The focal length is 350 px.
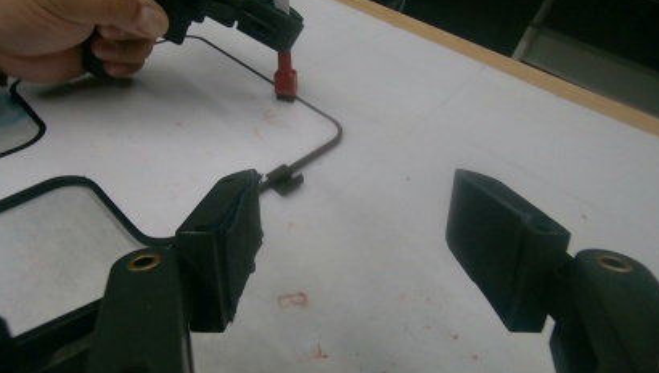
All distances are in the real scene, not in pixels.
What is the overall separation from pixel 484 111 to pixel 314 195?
7.66 inches

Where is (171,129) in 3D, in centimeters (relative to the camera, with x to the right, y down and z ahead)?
(-11.0, -4.0, 24.2)

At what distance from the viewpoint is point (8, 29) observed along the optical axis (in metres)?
0.19

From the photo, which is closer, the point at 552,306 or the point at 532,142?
the point at 552,306

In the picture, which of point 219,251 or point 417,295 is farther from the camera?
point 417,295

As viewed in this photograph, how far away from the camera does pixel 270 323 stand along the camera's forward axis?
0.16 m

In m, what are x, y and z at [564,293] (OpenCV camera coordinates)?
(0.046, 0.021, 0.068)

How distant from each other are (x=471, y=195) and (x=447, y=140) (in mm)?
203

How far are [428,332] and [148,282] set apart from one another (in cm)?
14.4

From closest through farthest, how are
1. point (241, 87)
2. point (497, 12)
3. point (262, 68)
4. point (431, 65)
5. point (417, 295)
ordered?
point (417, 295) → point (241, 87) → point (262, 68) → point (431, 65) → point (497, 12)

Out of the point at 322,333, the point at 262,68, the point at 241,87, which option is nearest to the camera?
the point at 322,333

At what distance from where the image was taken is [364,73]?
0.34 metres

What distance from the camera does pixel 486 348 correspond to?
0.17m

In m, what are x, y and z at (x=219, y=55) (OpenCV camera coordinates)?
(-0.102, -0.121, 0.320)

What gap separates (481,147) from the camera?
0.921 feet

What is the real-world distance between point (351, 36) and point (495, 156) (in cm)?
21.7

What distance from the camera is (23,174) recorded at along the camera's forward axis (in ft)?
0.65

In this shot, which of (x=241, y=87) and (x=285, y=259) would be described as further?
(x=241, y=87)

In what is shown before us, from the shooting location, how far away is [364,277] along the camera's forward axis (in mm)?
186

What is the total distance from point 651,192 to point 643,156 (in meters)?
0.05

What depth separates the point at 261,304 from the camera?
16.8 centimetres

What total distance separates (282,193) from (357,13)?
326 mm

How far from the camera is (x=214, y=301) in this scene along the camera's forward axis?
0.07m
